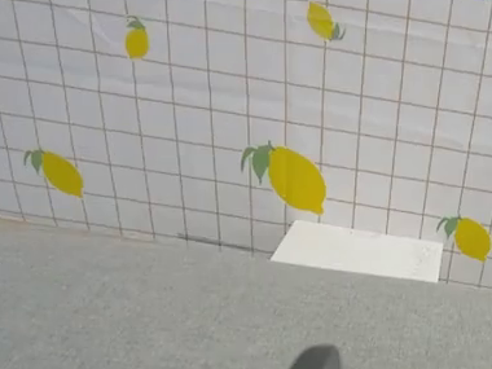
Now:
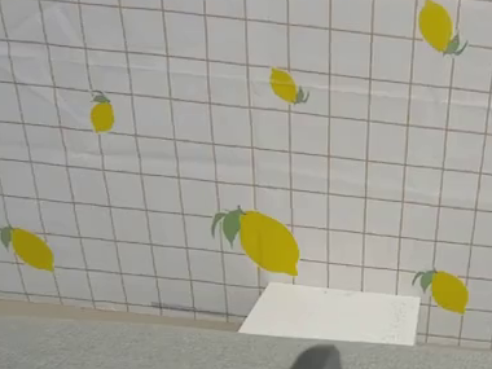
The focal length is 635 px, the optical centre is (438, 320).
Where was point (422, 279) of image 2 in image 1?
[447, 224]
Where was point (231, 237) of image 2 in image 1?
[259, 172]
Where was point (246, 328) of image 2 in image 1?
[272, 261]
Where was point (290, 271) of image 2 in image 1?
[316, 209]
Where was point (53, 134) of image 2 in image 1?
[87, 58]
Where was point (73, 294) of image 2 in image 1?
[100, 222]
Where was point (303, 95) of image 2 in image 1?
[340, 31]
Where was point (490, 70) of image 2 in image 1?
out of view
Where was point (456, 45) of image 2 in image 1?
out of view
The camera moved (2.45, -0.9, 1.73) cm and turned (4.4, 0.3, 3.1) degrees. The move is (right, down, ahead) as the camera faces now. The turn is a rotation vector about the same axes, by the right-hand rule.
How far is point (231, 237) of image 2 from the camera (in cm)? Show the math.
Match in image 1: (259, 172)
Lens distortion: small
Corrected for the turn = (259, 172) rotated by (-4.4, -0.3, -3.1) degrees = (252, 232)
Disparity in x = 252 - 231 = 21 px
Pixels from centre = 252 - 438 = -186 px
Depth = (focal length · move right - pixels from centre · move ahead) / disparity = (635 · 2.45 - (-186) · 1.73) / 21 = (1555.75 - (-321.78)) / 21 = 1877.53 / 21 = 89.4 cm
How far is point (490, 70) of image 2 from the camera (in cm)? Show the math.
Match in image 1: out of view, so can't triangulate
Estimated depth ≈ 77.3 cm
